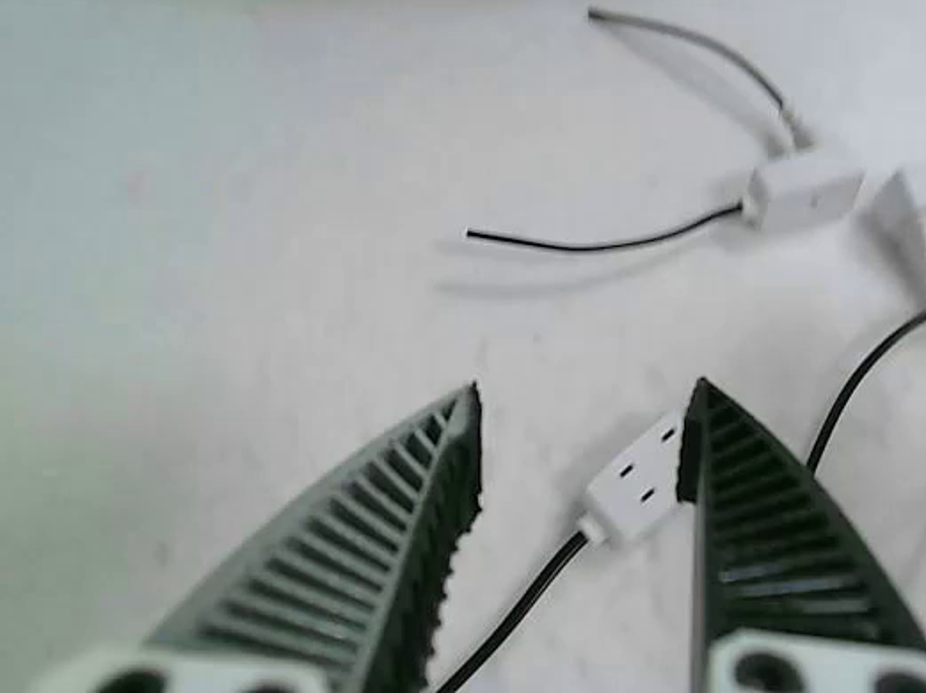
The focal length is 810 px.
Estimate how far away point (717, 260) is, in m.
0.332
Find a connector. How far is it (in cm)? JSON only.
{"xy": [802, 187], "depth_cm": 32.5}
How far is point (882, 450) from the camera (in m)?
0.300
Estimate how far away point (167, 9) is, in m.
0.393
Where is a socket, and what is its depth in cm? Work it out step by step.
Pixel: (642, 480)
Edges: (616, 454), (670, 508)
Size in the image = sqrt((670 - 616)^2 + (508 - 454)^2) = 76 px
Actual size: about 2.6 cm
Distance = focal length * actual size / size in the image = 810 * 2.6 / 76 = 27.7 cm
